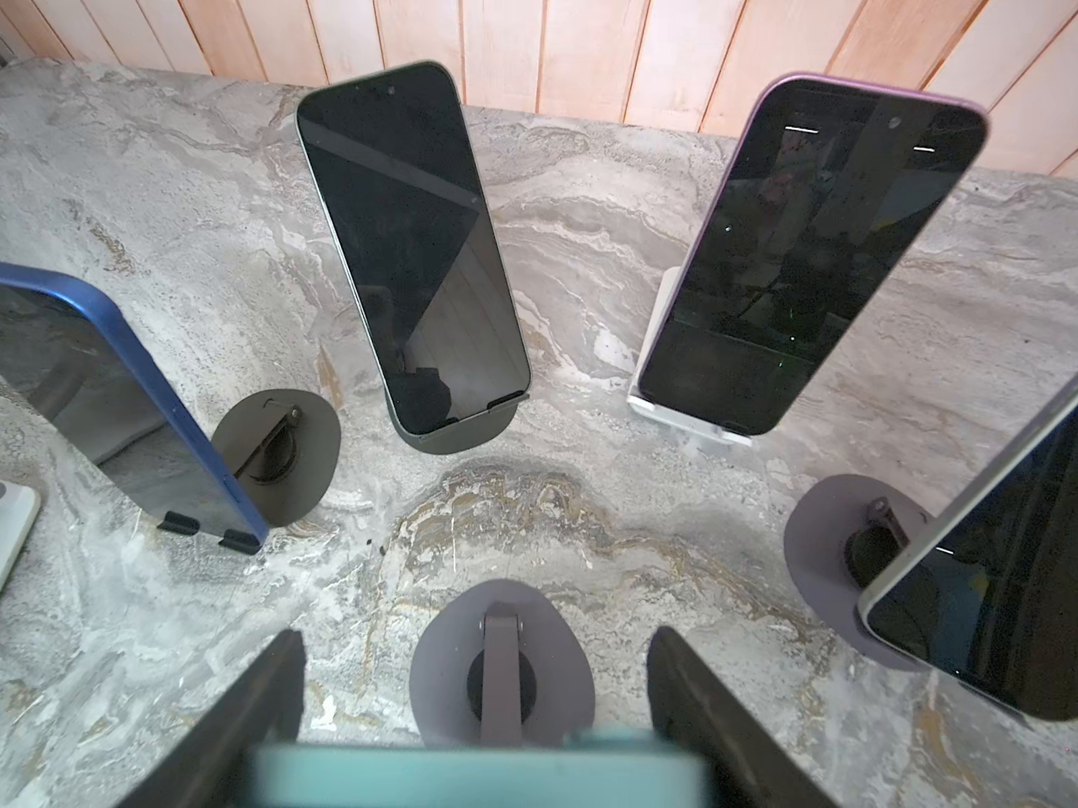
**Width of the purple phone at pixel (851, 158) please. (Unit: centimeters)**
around 7.4 centimeters

